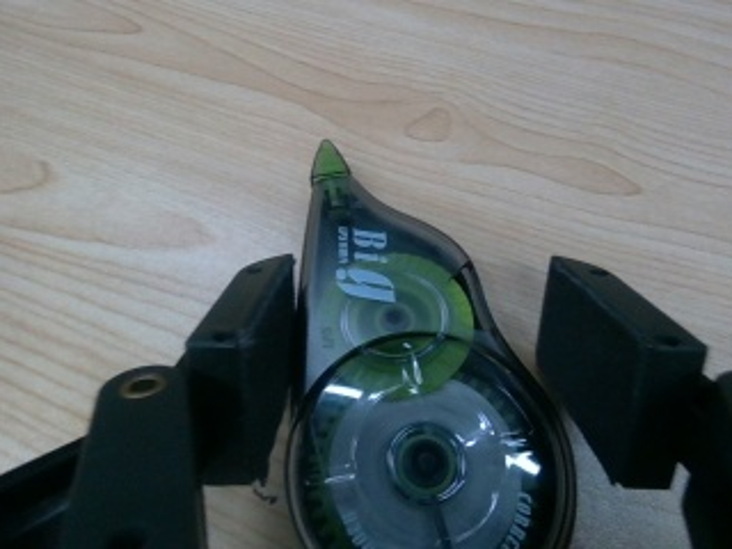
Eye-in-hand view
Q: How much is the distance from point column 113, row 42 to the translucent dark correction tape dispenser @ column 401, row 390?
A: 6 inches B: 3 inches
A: A
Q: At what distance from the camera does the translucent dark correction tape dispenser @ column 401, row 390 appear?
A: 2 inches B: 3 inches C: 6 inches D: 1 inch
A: B
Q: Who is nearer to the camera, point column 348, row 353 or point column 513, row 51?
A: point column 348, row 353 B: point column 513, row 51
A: A
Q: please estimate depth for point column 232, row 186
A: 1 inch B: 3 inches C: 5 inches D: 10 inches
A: C
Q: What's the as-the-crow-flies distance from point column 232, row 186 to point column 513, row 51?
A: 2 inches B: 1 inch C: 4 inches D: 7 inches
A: C
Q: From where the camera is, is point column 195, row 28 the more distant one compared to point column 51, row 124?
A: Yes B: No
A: A
